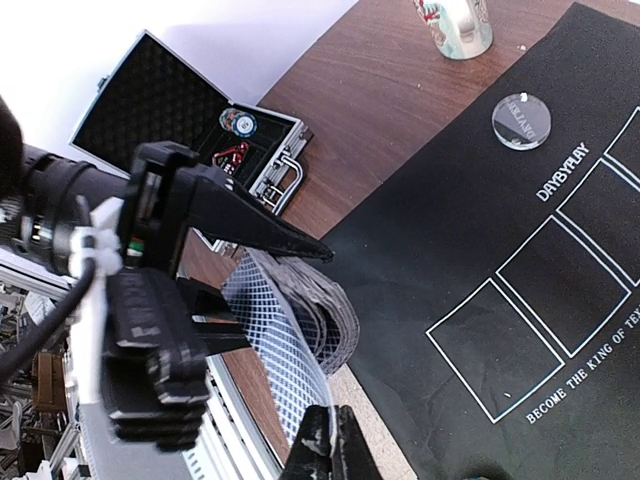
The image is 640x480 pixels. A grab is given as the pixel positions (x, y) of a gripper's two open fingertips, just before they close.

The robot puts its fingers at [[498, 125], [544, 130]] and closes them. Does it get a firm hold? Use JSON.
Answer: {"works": false, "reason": "too_narrow"}

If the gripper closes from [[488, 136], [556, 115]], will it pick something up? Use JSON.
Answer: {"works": true}

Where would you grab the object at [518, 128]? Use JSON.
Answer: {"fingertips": [[482, 127], [561, 120]]}

